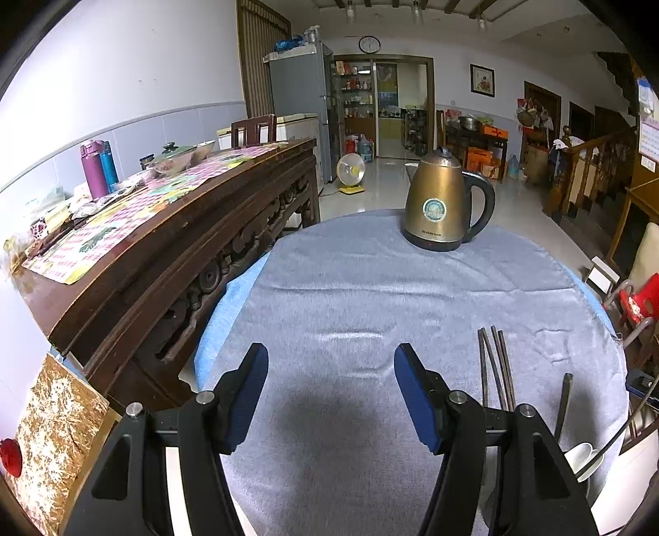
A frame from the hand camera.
Query: Pixel (x=495, y=110) and pixel (x=199, y=163): which of them is farther from the lens?
Result: pixel (x=495, y=110)
Query: Does pixel (x=519, y=320) or pixel (x=407, y=114) sit farther from the camera?
Result: pixel (x=407, y=114)
Query: How far does pixel (x=156, y=203) lie from the point of view of this shot?
Result: 0.37 m
